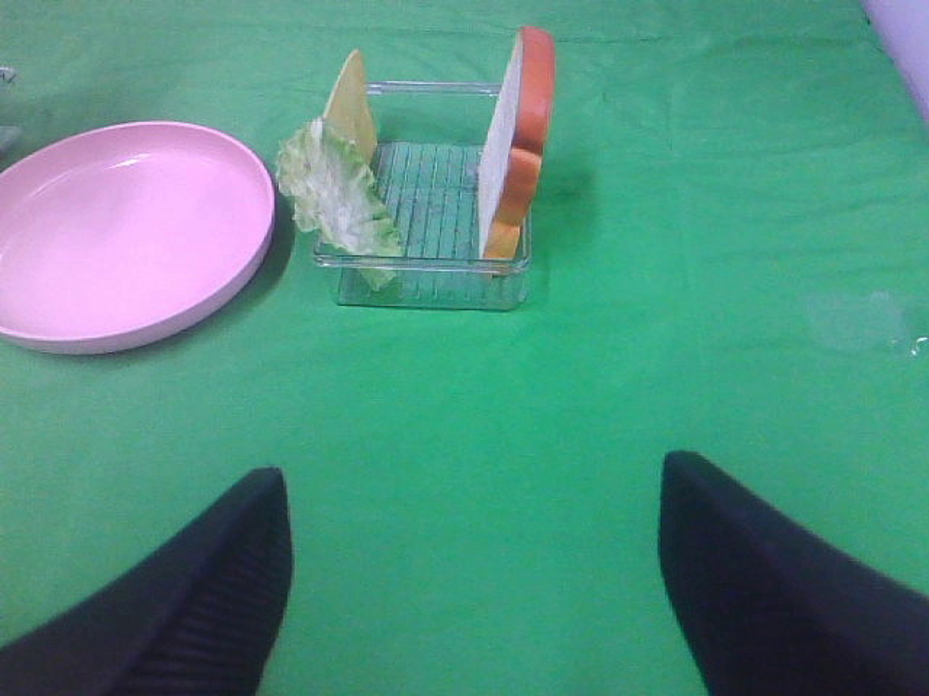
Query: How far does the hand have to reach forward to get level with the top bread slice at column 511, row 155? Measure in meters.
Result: ~0.318m
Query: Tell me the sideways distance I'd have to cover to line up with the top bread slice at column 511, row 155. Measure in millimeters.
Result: right by 33mm
